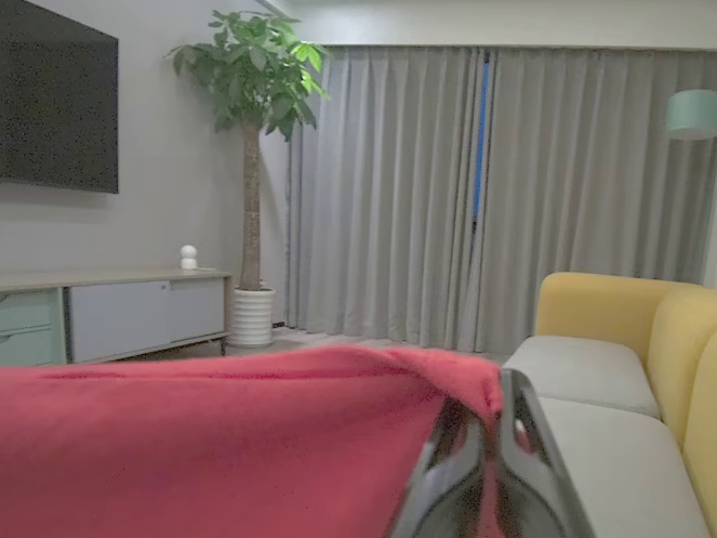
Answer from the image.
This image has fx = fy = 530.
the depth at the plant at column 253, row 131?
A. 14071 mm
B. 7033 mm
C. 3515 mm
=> C.
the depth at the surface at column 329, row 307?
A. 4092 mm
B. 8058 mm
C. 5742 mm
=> A.
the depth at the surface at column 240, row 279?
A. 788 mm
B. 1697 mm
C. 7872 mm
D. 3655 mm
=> D.
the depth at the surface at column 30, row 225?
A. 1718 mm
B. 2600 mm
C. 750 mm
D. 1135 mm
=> B.
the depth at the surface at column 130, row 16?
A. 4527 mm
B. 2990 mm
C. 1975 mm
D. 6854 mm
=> B.
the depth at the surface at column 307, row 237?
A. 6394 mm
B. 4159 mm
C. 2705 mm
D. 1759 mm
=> B.
